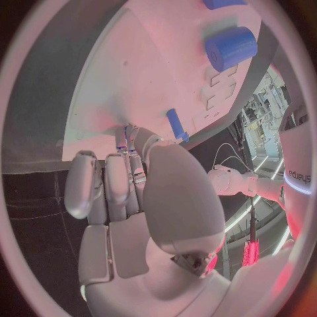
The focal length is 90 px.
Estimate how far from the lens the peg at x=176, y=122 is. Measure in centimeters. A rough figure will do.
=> 13 cm
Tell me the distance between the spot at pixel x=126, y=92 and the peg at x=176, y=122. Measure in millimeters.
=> 79 mm
